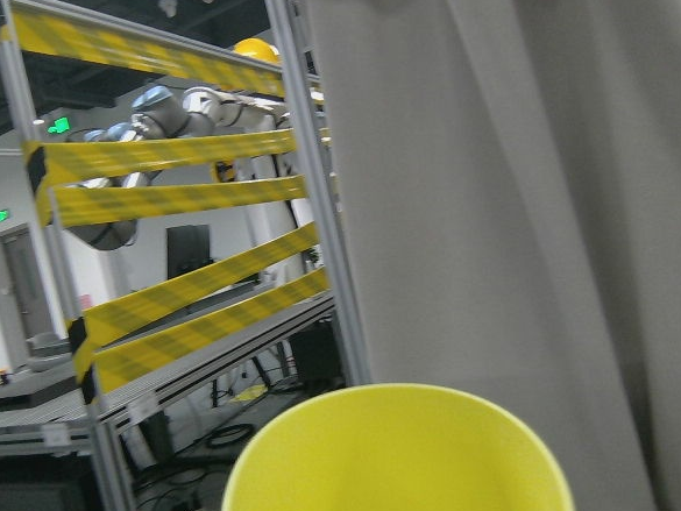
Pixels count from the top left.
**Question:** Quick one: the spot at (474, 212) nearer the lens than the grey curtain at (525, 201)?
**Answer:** no

